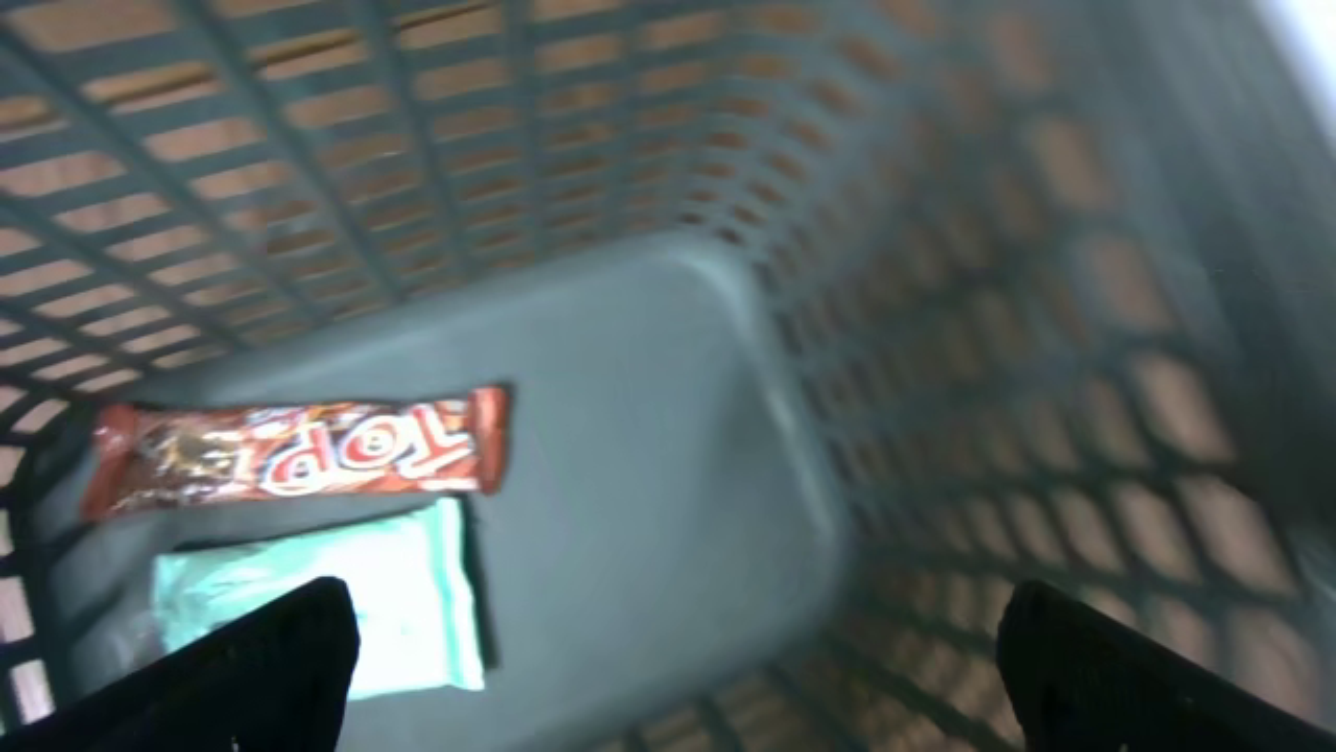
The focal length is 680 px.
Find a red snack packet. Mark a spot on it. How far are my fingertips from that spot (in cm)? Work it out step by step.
Where the fingertips would meet: pixel (666, 617), depth ~ 9.5 cm
Red snack packet: pixel (182, 458), depth ~ 30.4 cm
Ahead = object depth - fingertip depth = 30.4 - 9.5 = 20.9 cm
Right of the fingertips ~ -22.1 cm
Down from the fingertips ~ 0.3 cm
Distance = sqrt(ahead**2 + right**2 + down**2) = sqrt(20.9**2 + (-22.1)**2 + 0.3**2) = 30.4 cm
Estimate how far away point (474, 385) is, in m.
0.342
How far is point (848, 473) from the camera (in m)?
0.340
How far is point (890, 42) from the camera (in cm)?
22.5
